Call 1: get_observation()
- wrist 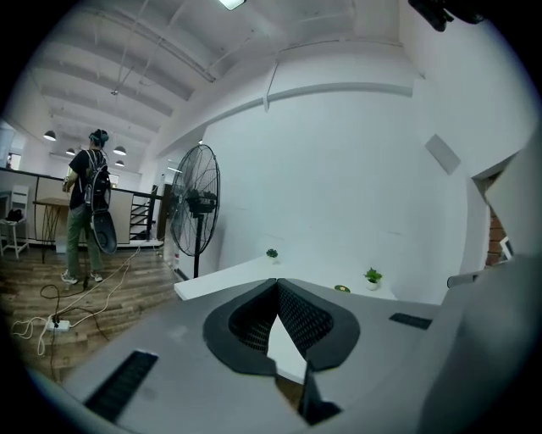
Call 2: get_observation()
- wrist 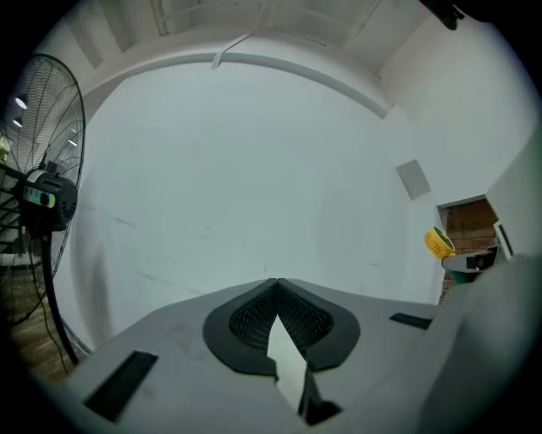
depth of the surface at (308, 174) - 42.5 cm
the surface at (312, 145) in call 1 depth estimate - 74.8 cm
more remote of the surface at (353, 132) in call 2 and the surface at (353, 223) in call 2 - the surface at (353, 132) in call 2
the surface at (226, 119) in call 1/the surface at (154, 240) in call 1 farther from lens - the surface at (154, 240) in call 1
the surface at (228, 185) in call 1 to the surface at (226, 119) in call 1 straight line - 88.3 cm
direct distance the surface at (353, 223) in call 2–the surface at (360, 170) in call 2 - 24.4 cm
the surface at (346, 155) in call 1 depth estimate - 64.6 cm
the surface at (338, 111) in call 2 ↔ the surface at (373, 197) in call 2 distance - 48.9 cm
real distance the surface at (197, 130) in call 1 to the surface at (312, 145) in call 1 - 175.0 cm
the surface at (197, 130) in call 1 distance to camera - 150.1 cm
